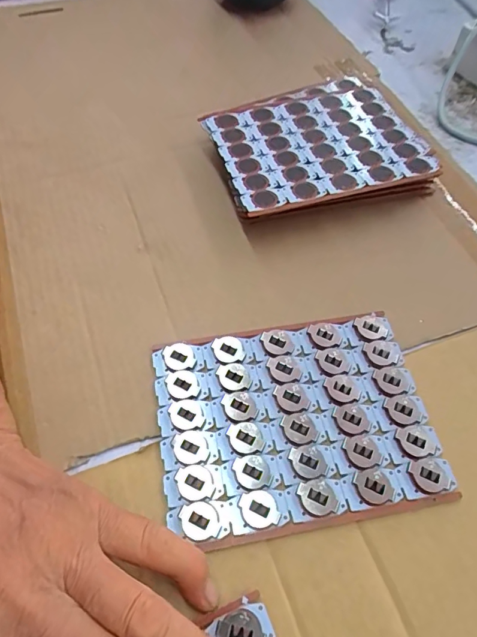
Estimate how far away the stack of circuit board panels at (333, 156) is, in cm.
34.4
